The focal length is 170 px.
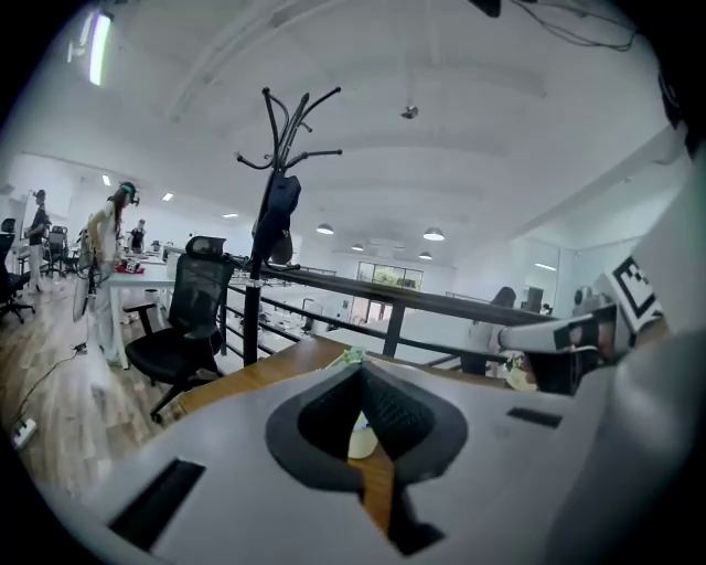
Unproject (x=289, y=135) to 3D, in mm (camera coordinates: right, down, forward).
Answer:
(-229, -511, 445)

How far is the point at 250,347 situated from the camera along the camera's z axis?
48.0 cm

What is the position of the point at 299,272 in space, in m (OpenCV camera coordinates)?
(-0.315, -0.057, 0.907)

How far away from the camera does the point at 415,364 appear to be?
2.009ft

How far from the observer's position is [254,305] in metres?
0.477

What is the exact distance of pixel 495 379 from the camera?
50.4 centimetres

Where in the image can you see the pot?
(361, 443)

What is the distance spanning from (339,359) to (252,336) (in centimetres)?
30.0

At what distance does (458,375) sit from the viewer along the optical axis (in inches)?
21.48

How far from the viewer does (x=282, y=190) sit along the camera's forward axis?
1.387 ft

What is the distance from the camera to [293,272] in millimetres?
913

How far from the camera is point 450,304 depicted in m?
0.656

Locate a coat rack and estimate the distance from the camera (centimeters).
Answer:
[253,320], 47.9 centimeters
